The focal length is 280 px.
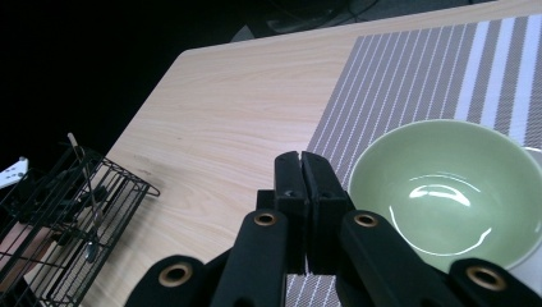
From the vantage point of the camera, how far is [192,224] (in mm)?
390

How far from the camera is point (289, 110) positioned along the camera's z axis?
0.42 m

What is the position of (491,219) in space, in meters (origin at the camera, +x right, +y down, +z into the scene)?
(0.173, 0.052, 0.216)

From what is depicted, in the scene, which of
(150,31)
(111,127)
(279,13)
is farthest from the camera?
(279,13)

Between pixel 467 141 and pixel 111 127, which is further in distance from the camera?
pixel 111 127

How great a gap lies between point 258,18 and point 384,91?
60.36 inches

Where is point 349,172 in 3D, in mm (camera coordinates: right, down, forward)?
(89, 21, 314)

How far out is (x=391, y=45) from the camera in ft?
1.27

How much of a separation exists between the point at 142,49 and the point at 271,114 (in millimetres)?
1039

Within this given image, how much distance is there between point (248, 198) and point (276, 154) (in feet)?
0.24

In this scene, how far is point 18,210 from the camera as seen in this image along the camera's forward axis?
42.5 cm

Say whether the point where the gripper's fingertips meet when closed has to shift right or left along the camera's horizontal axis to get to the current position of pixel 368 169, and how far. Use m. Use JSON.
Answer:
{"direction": "right", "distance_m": 0.076}

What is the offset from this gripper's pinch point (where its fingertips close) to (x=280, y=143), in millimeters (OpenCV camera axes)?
(5, -20, 277)

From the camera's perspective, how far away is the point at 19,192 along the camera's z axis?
0.42 meters

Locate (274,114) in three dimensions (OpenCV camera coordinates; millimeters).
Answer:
(5, -60, 430)

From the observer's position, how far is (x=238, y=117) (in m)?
0.47

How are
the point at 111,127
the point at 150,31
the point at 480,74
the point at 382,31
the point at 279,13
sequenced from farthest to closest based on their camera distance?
the point at 279,13
the point at 150,31
the point at 111,127
the point at 382,31
the point at 480,74

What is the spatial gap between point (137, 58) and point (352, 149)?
3.848ft

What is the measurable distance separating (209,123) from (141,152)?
0.573 feet

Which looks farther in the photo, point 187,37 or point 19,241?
point 187,37

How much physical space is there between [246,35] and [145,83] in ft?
2.86

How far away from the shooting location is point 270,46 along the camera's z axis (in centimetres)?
54.3

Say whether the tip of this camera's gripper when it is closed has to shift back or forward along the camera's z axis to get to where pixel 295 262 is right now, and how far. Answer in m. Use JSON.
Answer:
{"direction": "back", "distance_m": 0.032}

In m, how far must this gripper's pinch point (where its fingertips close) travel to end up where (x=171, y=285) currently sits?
0.07

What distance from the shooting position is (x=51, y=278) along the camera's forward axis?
0.48 meters

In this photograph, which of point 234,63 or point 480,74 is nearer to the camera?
point 480,74

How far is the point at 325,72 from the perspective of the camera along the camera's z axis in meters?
0.42
